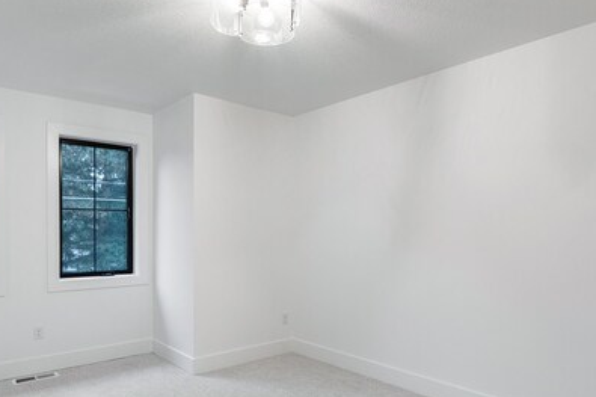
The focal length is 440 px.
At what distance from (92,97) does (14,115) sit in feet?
2.10

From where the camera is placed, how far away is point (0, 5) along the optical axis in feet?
7.81

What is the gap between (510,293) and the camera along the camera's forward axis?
2.89 metres

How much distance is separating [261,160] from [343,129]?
2.87 feet

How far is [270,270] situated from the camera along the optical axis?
4452 mm

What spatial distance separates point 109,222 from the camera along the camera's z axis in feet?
14.2

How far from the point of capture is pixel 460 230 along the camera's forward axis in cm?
318

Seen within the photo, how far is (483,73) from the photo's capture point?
3.12 metres

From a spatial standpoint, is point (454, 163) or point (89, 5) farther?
point (454, 163)

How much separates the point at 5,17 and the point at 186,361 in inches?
112

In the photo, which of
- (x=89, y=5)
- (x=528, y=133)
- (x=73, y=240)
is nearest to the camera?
(x=89, y=5)

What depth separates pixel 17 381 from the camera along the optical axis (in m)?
3.52

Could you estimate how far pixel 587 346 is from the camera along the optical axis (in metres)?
2.53

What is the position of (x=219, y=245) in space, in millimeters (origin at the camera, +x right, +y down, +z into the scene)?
(-722, 439, 4051)

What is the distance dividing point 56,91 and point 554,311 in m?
4.12

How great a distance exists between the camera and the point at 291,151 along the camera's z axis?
4.66 meters

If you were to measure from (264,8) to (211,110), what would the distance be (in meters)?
2.07

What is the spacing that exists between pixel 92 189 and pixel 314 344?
8.60 ft

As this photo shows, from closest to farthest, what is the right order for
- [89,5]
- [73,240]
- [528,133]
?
[89,5] → [528,133] → [73,240]

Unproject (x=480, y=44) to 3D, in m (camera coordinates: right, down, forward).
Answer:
(1.17, -0.97, 2.92)

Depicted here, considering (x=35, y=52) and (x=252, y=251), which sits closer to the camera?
(x=35, y=52)

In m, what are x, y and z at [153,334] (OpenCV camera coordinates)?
(-1.48, 1.39, 4.43)

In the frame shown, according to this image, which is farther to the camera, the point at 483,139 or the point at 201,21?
the point at 483,139
